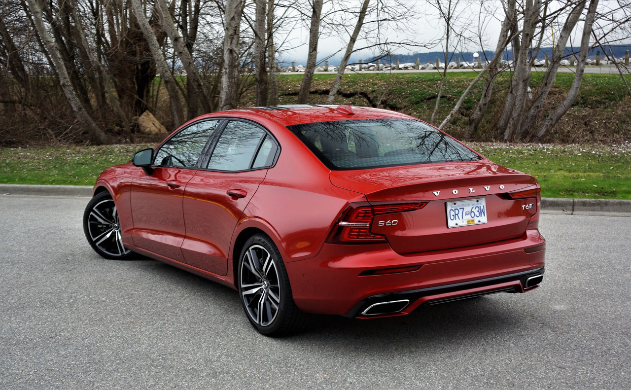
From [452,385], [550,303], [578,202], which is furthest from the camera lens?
[578,202]

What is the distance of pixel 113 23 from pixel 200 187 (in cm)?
1941

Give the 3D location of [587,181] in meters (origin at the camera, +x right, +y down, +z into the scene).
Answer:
(4.81, -0.24, 10.91)

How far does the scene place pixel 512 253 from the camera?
4.09 meters

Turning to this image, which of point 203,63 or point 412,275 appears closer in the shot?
point 412,275

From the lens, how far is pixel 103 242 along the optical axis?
6984 mm

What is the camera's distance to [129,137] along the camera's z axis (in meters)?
21.6

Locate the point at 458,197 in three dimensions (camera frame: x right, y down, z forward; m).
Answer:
(0.89, 0.02, 3.87)

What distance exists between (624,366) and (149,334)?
10.5 ft

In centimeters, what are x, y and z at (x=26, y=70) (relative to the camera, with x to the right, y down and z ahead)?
(-1030, -443, 2203)

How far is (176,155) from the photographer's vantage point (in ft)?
18.9

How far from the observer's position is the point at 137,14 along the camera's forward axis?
634 inches

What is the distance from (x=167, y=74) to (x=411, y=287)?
15813mm

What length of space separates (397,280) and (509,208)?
1.00 metres

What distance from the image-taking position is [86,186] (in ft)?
39.4

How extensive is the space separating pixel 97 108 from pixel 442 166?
2133cm

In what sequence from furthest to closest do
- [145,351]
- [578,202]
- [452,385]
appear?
[578,202] → [145,351] → [452,385]

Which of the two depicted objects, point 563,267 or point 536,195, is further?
point 563,267

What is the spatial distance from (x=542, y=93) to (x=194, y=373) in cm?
1797

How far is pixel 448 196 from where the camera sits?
12.6 ft

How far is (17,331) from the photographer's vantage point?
4.64m

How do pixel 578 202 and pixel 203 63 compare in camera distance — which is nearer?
pixel 578 202

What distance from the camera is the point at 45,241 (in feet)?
25.9
